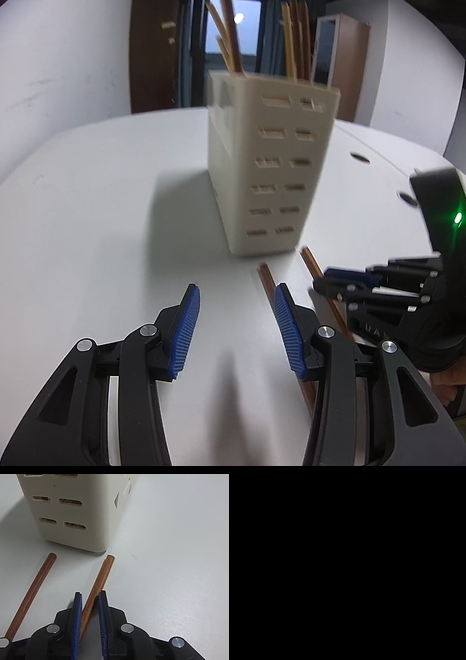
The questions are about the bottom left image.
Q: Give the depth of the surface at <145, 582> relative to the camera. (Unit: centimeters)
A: 15.1 cm
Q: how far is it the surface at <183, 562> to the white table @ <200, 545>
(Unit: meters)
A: 0.039 m
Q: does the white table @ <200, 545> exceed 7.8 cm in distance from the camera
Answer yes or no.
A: yes
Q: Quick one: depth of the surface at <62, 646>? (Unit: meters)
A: 0.071 m
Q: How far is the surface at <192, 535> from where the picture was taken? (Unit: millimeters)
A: 185 mm
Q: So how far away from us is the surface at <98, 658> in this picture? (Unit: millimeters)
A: 114 mm
